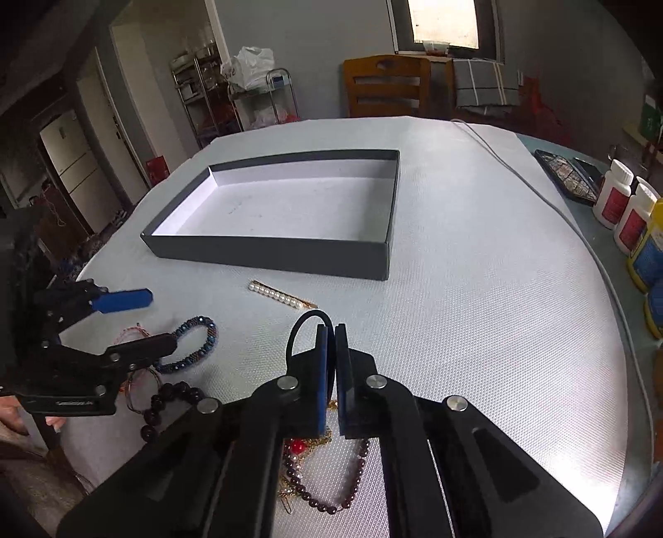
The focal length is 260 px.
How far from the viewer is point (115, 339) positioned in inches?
7.96

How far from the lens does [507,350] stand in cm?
14.0

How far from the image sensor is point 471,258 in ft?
0.653

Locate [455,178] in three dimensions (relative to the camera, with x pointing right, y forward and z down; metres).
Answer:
(0.165, 0.286, -0.121)

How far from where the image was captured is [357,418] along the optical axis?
67 mm

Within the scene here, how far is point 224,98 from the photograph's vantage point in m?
1.929

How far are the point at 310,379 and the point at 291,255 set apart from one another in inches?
5.21

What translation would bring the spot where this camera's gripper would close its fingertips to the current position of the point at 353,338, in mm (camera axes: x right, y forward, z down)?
(16, 43, 10)

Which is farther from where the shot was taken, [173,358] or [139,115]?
[139,115]

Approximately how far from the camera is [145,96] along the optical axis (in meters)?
1.385

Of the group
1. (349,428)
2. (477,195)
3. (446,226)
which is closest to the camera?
(349,428)

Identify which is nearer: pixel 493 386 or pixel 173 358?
pixel 493 386

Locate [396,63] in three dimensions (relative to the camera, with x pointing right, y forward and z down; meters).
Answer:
(0.301, 0.814, -0.920)

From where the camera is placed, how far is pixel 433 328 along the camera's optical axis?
0.165 metres

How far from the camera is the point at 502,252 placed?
0.643 ft

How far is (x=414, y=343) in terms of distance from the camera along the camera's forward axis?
0.161m

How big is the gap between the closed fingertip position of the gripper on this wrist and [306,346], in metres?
0.051

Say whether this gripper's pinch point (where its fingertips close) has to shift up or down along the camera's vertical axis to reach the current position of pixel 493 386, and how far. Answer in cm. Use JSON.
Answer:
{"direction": "down", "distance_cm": 3.8}

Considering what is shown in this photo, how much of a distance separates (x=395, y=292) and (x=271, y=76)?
121.6cm

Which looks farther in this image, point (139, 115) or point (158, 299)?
point (139, 115)

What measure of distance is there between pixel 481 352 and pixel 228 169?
0.390 metres

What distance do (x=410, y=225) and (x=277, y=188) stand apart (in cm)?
18.5

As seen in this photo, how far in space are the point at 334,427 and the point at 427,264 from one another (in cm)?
14.6

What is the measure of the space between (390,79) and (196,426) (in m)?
1.295

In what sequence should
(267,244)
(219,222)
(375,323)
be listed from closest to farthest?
(375,323)
(267,244)
(219,222)

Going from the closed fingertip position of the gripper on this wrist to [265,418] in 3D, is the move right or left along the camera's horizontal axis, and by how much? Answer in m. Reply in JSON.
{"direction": "left", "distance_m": 0.019}

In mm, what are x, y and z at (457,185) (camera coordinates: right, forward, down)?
(159, 275, -107)
